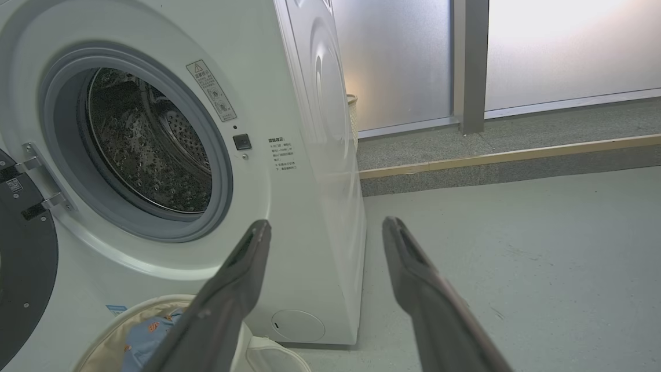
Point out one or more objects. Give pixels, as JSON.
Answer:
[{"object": "frosted window", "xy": [566, 31]}]

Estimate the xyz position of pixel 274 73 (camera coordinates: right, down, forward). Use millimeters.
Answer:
(-67, -134, 338)

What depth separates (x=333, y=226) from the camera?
0.470m

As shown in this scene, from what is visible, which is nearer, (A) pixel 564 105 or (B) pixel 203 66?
(B) pixel 203 66

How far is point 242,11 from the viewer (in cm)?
31.0

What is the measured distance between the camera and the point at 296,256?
1.552 feet

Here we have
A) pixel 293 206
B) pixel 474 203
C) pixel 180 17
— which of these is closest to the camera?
pixel 180 17

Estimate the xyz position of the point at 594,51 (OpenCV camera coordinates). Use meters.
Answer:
(1.062, -0.543, 1.118)

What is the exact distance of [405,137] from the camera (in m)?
1.338

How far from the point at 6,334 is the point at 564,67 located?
1818mm

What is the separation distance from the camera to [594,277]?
2.112 ft

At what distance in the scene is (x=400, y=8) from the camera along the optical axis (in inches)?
45.15

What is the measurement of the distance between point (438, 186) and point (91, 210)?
1.052 metres

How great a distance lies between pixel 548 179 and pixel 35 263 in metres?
1.418

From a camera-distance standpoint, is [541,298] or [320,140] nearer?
[320,140]

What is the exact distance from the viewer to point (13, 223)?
436mm

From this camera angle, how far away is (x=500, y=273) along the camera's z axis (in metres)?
0.711

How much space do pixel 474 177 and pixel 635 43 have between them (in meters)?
0.863
